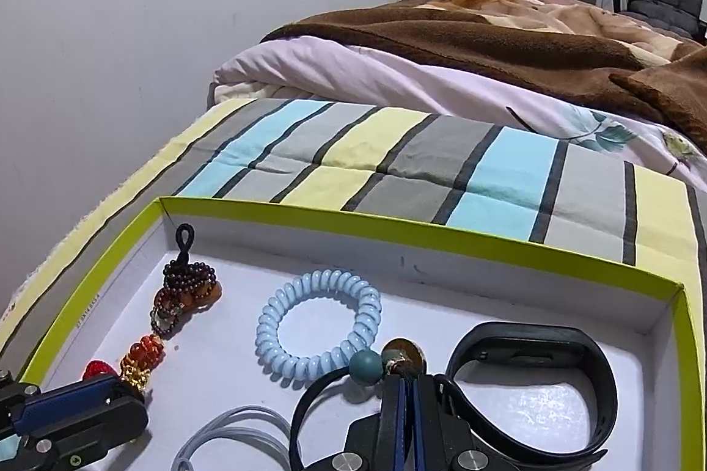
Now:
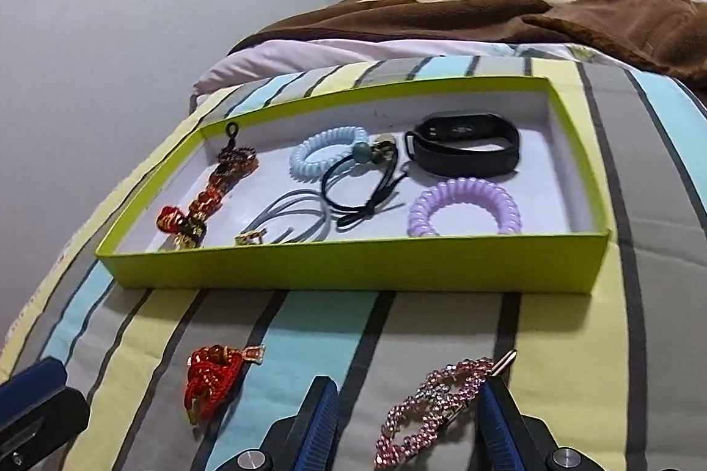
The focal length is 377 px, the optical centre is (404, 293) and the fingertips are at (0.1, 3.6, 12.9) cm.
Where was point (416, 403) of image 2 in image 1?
out of view
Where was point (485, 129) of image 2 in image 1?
[564, 360]
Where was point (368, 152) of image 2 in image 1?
[374, 370]
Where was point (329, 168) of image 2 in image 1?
[309, 382]
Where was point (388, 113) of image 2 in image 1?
[422, 267]
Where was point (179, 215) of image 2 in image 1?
[104, 378]
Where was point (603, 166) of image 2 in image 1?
[705, 452]
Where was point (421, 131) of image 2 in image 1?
[466, 360]
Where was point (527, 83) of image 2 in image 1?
[646, 283]
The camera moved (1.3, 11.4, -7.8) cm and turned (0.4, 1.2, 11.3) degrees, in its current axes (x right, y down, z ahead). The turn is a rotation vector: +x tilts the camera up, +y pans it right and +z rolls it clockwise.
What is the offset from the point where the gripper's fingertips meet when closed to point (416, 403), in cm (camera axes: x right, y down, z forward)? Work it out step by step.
Match in image 1: out of view, so can't triangulate
Depth by eye ≈ 12.5 cm
Right of the camera ≈ 0.4 cm
Down from the camera ≈ 3.8 cm
From the fingertips = (right, down, depth) - fingertips = (0.4, 3.8, 12.5) - (0.1, 3.6, 12.9) = (0.3, 0.2, -0.4) cm
Between the fingers? yes
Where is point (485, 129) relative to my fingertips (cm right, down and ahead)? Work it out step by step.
Match in image 1: (564, 360)
Lens distortion: too large to triangulate
Depth by eye ≈ 21.1 cm
Right of the camera ≈ 4.9 cm
Down from the camera ≈ -10.0 cm
From the fingertips = (right, down, depth) - fingertips = (4.9, -10.0, 21.1) - (0.1, 3.6, 12.9) = (4.8, -13.6, 8.2) cm
Between the fingers? no
